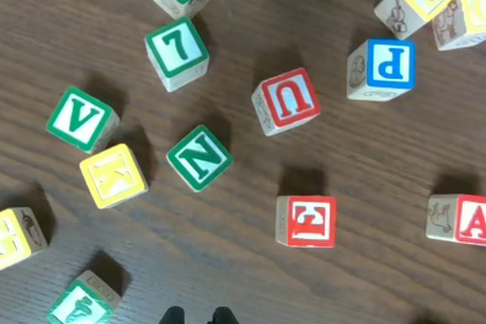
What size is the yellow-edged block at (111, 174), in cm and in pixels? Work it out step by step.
True size ~ 3.1 cm
Opposite edges: (102, 151), (123, 200)
Apparent size = sqrt((123 - 102)**2 + (200 - 151)**2) = 53 px
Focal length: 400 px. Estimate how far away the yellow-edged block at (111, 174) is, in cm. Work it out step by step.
Distance = focal length * true size / apparent size = 400 * 3.1 / 53 = 23.4 cm
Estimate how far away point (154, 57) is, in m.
0.24
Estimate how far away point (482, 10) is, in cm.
24.5
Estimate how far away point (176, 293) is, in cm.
26.3
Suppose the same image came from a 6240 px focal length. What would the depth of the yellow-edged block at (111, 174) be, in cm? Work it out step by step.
Distance = focal length * true size / apparent size = 6240 * 3.1 / 53 = 365.0 cm
